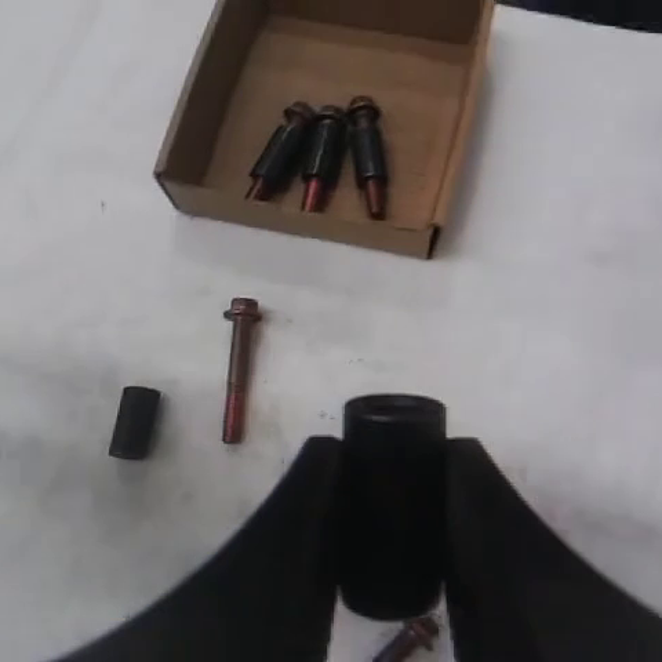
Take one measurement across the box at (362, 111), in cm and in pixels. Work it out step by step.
Physical size ≈ 15.9 cm
Edges: (185, 78), (471, 132)
Size in pixels = √((471 - 185)² + (132 - 78)²) = 291 px
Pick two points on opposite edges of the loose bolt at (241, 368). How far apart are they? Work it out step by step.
Physical size ≈ 7.4 cm
Edges: (241, 442), (242, 298)
Size in pixels = √((242 - 241)² + (442 - 298)²) = 144 px
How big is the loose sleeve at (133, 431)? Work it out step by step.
Physical size ≈ 3.5 cm
Edges: (127, 457), (144, 386)
Size in pixels = √((144 - 127)² + (457 - 386)²) = 73 px
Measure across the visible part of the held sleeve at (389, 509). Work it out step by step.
Physical size ≈ 3.6 cm
Edges: (388, 621), (391, 395)
Size in pixels = √((391 - 388)² + (621 - 395)²) = 226 px
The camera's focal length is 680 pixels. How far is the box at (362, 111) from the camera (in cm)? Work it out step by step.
Distance = focal length × physical size / size in pixels = 680 × 15.9 / 291 = 37.2 cm
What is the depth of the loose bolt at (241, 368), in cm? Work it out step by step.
Distance = focal length × physical size / size in pixels = 680 × 7.4 / 144 = 34.9 cm
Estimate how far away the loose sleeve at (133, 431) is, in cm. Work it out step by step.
Distance = focal length × physical size / size in pixels = 680 × 3.5 / 73 = 32.6 cm
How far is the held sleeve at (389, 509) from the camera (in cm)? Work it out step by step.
Distance = focal length × physical size / size in pixels = 680 × 3.6 / 226 = 10.8 cm
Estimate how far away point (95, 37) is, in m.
0.43
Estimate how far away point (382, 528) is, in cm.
10.6
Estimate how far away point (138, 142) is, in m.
0.41
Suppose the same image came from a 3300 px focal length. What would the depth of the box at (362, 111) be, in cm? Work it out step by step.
Distance = focal length × physical size / size in pixels = 3300 × 15.9 / 291 = 180.3 cm
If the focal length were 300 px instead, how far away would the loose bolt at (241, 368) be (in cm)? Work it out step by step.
Distance = focal length × physical size / size in pixels = 300 × 7.4 / 144 = 15.4 cm
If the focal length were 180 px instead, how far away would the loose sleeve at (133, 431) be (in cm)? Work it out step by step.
Distance = focal length × physical size / size in pixels = 180 × 3.5 / 73 = 8.6 cm
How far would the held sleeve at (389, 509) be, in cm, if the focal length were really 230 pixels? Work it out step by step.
Distance = focal length × physical size / size in pixels = 230 × 3.6 / 226 = 3.7 cm
